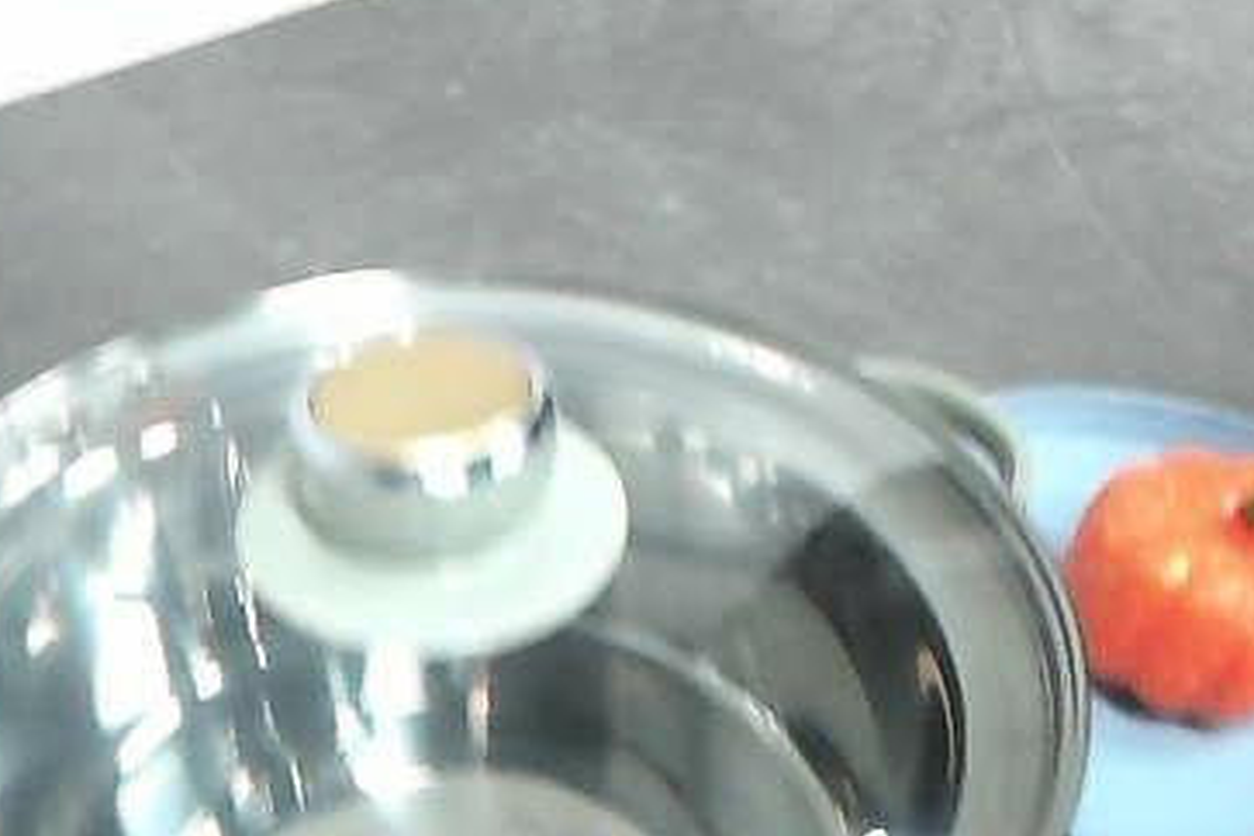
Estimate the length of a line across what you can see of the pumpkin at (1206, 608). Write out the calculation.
Actual size ~ 7.7 cm
Opposite edges: (1175, 716), (1252, 458)
Size in the image = sqrt((1252 - 1175)**2 + (716 - 458)**2) = 269 px
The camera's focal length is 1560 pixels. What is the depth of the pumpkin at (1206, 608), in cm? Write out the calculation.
Depth = focal length * actual size / size in the image = 1560 * 7.7 / 269 = 44.7 cm
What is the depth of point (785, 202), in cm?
67.1
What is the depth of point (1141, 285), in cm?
61.3
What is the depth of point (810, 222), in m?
0.66
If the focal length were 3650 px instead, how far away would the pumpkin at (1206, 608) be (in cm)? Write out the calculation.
Depth = focal length * actual size / size in the image = 3650 * 7.7 / 269 = 104.5 cm
